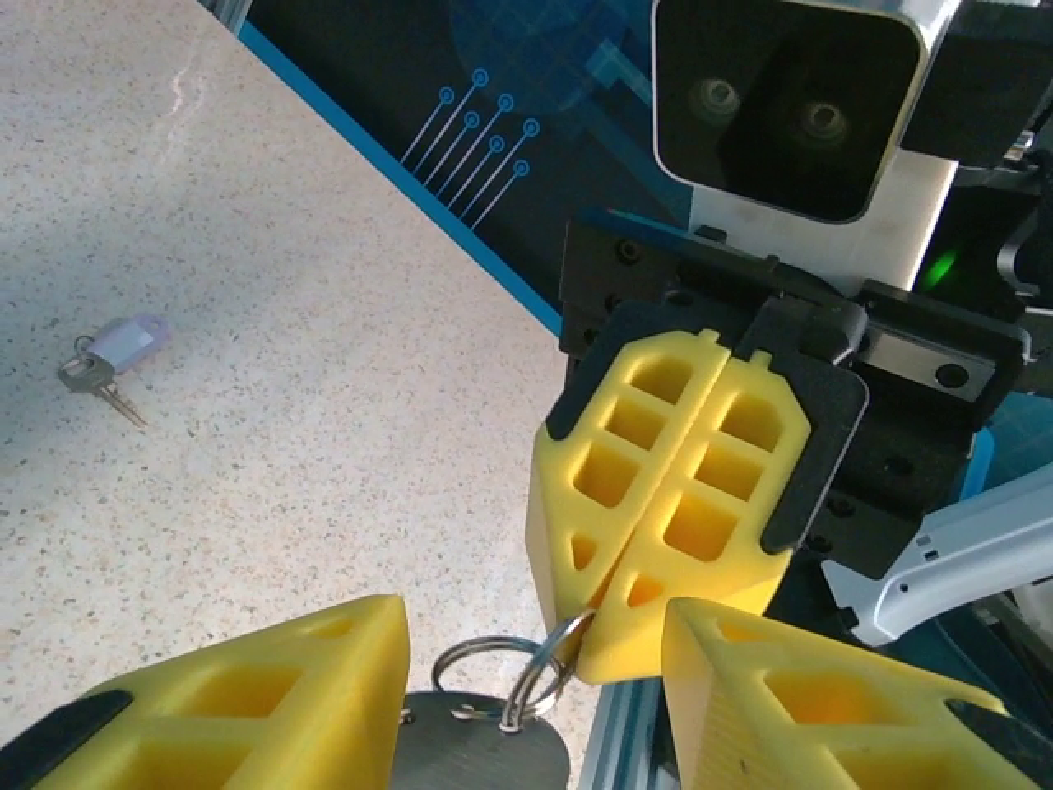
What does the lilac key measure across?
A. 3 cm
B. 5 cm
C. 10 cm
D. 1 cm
A

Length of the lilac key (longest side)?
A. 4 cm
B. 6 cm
A

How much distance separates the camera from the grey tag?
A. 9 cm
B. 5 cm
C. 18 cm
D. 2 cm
A

